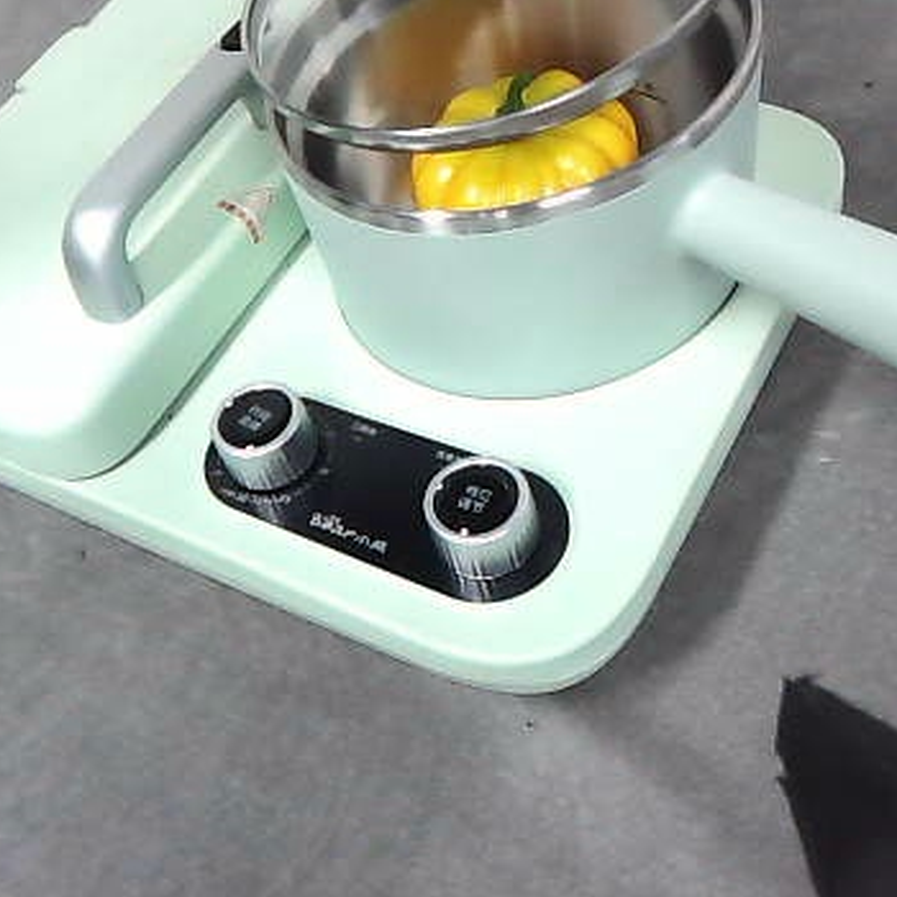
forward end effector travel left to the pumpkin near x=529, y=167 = 250 millimetres
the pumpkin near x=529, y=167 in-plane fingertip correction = Right by 54 millimetres, up by 24 millimetres
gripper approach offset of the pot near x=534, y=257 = 230 millimetres
